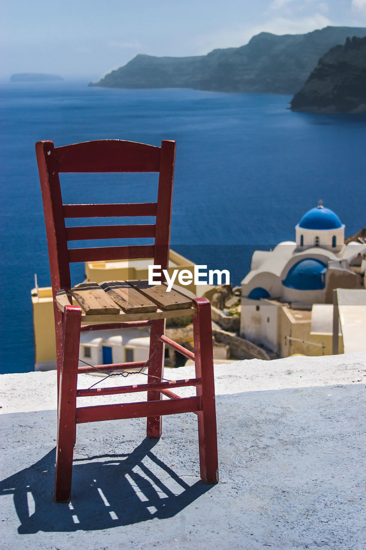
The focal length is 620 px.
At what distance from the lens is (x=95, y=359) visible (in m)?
19.8

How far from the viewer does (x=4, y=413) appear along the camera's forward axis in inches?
91.4

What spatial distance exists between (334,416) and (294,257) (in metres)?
19.8

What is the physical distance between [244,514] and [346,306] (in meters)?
4.52

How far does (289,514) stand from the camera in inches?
63.2

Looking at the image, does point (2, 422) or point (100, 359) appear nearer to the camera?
point (2, 422)

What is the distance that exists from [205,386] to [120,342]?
18513 mm

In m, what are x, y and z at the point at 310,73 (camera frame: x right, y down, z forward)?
(15.69, -24.72, 76.38)

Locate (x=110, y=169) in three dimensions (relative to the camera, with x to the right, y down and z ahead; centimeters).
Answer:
(-22, -32, 191)

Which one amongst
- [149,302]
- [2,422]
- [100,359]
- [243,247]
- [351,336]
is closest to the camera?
[149,302]

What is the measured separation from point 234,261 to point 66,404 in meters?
40.6

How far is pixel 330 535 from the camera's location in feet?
4.98

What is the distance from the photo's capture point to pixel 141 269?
20.5 m

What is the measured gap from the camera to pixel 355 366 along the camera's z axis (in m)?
2.74

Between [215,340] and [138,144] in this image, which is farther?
[215,340]

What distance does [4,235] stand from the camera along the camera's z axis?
51250 mm

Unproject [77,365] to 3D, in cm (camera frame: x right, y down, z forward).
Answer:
(-28, 24, 165)

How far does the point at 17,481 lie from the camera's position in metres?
1.81

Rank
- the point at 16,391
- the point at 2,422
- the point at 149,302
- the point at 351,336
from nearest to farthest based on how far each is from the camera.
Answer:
the point at 149,302
the point at 2,422
the point at 16,391
the point at 351,336

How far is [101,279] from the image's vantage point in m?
20.0

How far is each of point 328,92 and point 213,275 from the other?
52.0 m

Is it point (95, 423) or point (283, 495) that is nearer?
point (283, 495)

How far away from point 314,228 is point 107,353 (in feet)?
30.1
